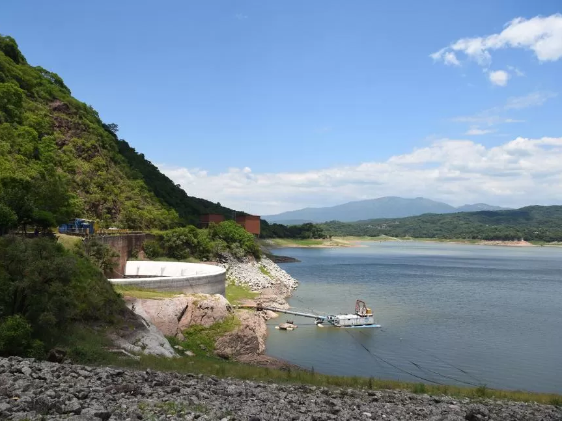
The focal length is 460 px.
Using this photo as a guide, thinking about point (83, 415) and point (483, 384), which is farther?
point (483, 384)

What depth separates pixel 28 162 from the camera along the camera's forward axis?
49.4 metres

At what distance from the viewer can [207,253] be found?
67.8 m

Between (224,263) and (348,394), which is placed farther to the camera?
(224,263)

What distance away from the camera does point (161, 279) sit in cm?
3427

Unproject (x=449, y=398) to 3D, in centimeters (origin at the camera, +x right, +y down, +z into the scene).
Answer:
(705, 787, 1937)

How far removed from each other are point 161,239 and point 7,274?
4703 cm

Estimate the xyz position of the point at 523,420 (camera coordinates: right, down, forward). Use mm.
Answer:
(8865, 7677, 16984)

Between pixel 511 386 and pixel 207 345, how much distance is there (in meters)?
19.3

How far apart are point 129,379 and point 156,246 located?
4861 cm

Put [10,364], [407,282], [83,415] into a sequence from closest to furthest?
1. [83,415]
2. [10,364]
3. [407,282]

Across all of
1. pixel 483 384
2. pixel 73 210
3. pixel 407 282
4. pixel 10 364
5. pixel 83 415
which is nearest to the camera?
pixel 83 415

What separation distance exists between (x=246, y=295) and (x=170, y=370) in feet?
121

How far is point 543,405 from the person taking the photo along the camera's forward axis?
20329 millimetres

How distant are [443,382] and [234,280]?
36.2 metres

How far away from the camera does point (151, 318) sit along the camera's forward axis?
1188 inches

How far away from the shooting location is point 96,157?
76318 millimetres

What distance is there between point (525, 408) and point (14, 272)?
70.5 feet

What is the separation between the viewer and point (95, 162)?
74.5 meters

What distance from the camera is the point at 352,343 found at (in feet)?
125

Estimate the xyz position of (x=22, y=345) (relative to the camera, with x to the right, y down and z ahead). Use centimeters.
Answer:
(-907, 473, 1606)

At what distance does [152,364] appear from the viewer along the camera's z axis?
18796 mm

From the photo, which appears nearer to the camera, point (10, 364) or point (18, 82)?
point (10, 364)
